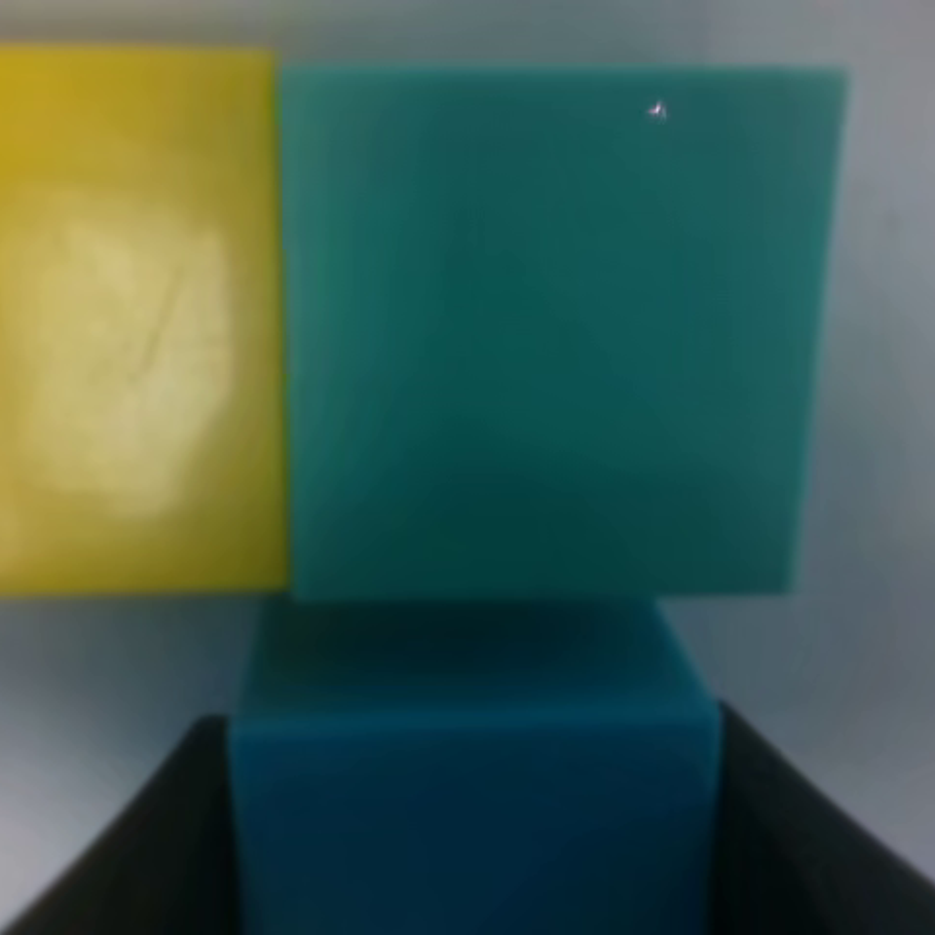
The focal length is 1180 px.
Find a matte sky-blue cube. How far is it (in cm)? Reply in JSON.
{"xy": [472, 770], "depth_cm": 10.0}
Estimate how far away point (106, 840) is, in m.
0.102
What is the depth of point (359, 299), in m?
0.083
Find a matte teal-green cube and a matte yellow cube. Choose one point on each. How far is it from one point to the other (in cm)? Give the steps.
Matte teal-green cube: at (554, 332), depth: about 8.4 cm
Matte yellow cube: at (30, 322), depth: about 8.3 cm
Offset in the image plane: about 3.7 cm
Depth offset = 8.4 - 8.3 = 0.1 cm
Total distance = sqrt(offset in the image plane^2 + depth offset^2) = sqrt(3.7^2 + 0.1^2) = 3.7 cm
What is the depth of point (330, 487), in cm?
8.6
